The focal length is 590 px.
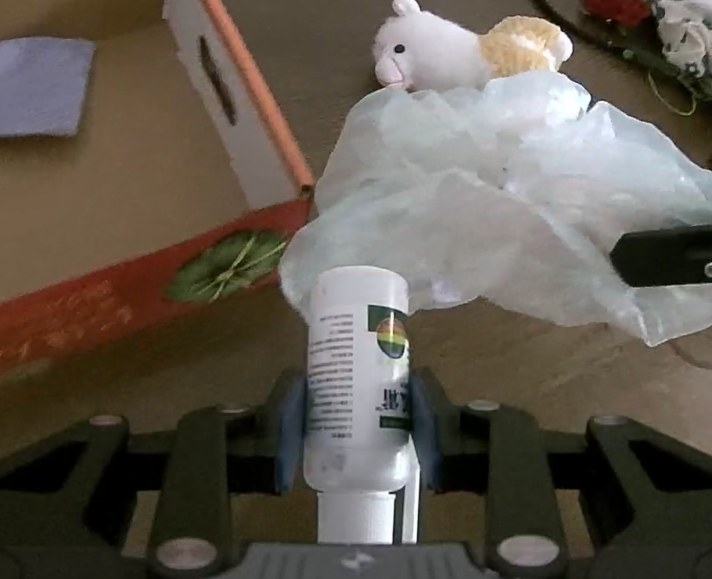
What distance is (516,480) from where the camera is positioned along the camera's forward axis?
78mm

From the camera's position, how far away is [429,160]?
19.5 cm

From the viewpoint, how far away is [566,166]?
17.8cm

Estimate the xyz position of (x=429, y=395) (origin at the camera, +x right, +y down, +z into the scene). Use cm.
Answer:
(1.6, 2.3, 12.7)

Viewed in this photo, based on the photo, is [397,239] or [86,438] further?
[397,239]

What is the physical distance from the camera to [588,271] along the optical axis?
0.172m

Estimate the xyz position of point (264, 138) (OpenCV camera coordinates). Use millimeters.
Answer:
(-41, -67, 255)

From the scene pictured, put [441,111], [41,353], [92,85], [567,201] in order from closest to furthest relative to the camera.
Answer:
[567,201] → [441,111] → [41,353] → [92,85]

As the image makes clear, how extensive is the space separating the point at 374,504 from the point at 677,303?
11.7 centimetres

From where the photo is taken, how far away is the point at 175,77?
1.115ft

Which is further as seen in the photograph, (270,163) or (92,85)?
(92,85)

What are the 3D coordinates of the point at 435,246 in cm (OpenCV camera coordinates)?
(2.5, -1.4, 18.4)

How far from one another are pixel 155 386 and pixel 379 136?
0.152 m

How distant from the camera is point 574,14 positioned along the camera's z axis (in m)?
0.462

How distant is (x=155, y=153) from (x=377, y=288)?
21.1 centimetres

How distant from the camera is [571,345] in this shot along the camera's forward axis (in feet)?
0.995

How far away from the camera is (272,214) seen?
0.228 m

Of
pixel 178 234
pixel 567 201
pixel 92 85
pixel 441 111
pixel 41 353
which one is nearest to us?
pixel 567 201

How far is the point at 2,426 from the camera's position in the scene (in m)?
0.233

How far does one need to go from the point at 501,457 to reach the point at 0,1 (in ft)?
1.225

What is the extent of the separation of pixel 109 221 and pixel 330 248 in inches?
6.09

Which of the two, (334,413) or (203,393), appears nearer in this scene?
(334,413)

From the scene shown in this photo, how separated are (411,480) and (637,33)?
496 mm
